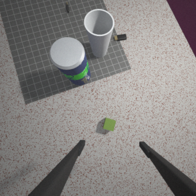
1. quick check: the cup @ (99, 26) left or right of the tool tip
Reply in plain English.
Relative to the end effector, the cup @ (99, 26) falls on the left.
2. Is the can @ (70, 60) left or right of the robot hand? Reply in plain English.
Relative to my fingers, the can @ (70, 60) is on my left.
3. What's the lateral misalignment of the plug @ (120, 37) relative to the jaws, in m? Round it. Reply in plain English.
The left-right offset of the plug @ (120, 37) with respect to the end effector is 0.04 meters right.
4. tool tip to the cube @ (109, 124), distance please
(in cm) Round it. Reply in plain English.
The cube @ (109, 124) lies roughly 12 centimeters from the fingertips.
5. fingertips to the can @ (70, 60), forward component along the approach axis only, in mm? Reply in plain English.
The gripper's remaining advance to be level with the can @ (70, 60) is 32 millimeters.
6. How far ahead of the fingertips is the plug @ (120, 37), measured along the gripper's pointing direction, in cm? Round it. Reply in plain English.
Depth-wise, along the approach, the plug @ (120, 37) lies in front of the fingers by 17 centimeters.
